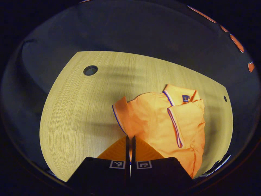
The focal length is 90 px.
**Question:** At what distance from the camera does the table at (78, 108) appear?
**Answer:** 22.8 cm

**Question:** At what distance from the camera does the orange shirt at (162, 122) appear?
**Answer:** 23.3 cm

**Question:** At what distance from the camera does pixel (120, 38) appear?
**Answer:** 28.5 cm

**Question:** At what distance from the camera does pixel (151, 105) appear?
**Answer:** 25.5 cm

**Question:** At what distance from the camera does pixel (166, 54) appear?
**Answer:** 33.4 cm

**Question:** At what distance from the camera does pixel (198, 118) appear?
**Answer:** 24.2 cm

